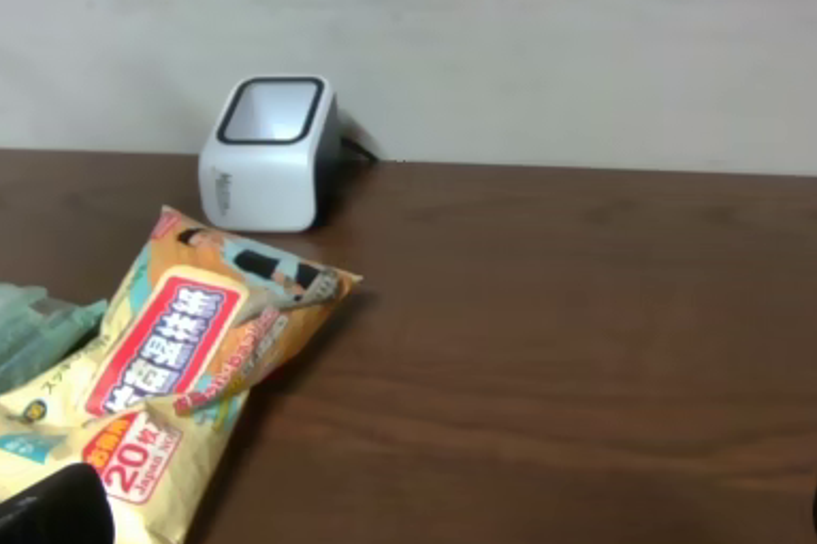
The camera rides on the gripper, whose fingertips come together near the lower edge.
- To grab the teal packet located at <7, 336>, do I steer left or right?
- left
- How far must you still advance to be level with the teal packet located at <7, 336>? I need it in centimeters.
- 24.3 cm
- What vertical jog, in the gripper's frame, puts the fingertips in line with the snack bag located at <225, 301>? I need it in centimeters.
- down: 8.9 cm
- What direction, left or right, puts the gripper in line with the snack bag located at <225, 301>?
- left
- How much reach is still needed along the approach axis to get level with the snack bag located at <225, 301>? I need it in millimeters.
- 235 mm
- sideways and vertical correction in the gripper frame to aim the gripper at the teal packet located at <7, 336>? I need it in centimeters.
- left: 23.6 cm / down: 11.4 cm
